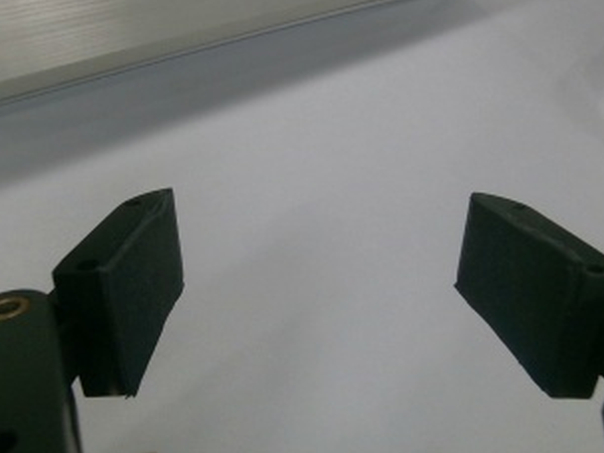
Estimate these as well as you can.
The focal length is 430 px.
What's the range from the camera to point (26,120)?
Approximately 20.0 cm.
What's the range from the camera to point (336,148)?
Approximately 24.1 cm.
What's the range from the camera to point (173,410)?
Approximately 15.2 cm.
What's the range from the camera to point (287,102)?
Approximately 25.1 cm.
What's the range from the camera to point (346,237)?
Approximately 21.1 cm.
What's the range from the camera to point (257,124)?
Approximately 23.6 cm.
